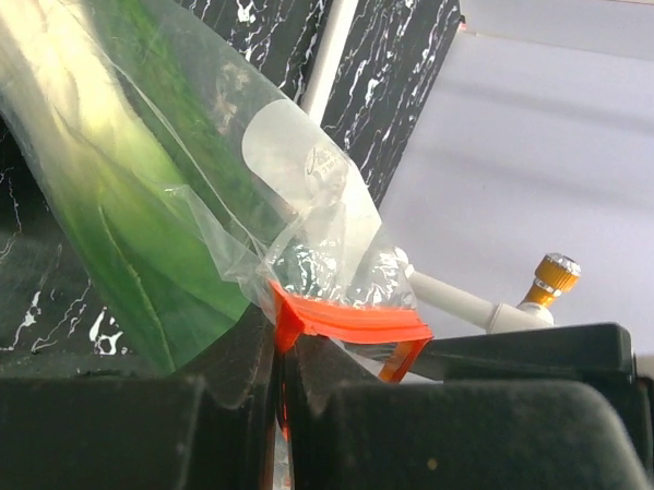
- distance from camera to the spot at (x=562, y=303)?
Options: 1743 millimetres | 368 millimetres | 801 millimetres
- 801 millimetres
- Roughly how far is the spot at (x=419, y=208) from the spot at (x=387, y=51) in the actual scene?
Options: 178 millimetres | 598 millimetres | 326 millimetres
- 326 millimetres
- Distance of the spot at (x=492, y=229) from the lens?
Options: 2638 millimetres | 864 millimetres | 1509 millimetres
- 864 millimetres
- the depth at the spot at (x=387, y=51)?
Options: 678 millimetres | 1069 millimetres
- 678 millimetres
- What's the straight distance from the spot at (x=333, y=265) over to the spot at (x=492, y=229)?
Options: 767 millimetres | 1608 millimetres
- 767 millimetres
